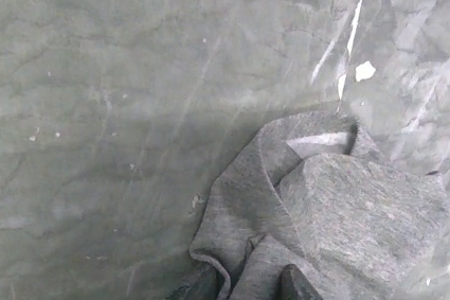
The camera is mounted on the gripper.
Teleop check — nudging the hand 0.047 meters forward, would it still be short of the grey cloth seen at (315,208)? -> No
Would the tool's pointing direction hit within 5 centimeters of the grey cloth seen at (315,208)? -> Yes
